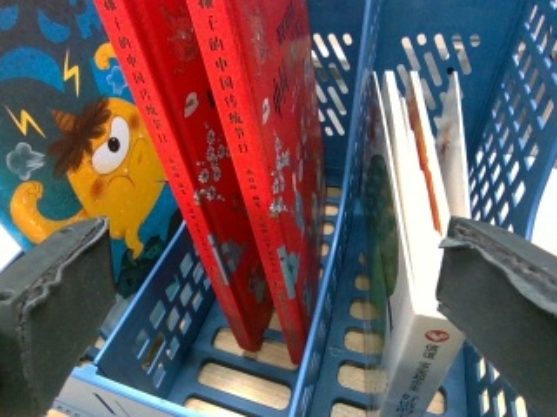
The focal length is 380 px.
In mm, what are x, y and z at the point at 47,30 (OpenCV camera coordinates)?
(-108, -84, 167)

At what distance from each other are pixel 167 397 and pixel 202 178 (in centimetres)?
14.5

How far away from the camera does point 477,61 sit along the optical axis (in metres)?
0.267

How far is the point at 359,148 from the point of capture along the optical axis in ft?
0.737

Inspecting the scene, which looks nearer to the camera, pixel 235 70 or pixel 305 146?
pixel 235 70

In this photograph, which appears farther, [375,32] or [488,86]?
[488,86]

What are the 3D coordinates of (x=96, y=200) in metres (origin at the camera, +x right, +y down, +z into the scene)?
(-0.098, -0.004, 0.194)

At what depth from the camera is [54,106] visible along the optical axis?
0.171 meters

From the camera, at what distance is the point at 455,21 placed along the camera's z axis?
0.835ft

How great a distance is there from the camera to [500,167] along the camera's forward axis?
23.3 cm

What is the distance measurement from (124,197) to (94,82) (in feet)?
0.210

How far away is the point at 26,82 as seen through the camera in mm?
159

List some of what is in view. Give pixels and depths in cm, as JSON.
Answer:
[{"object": "blue picture book", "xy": [51, 105], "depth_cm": 17.0}, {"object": "white book", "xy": [416, 287], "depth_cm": 12.3}, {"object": "red books", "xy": [241, 157], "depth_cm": 13.3}]

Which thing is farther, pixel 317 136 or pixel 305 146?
pixel 317 136

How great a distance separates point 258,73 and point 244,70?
1.7cm

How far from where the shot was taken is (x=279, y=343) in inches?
9.71

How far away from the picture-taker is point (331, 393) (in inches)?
8.73

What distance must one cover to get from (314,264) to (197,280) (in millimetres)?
77
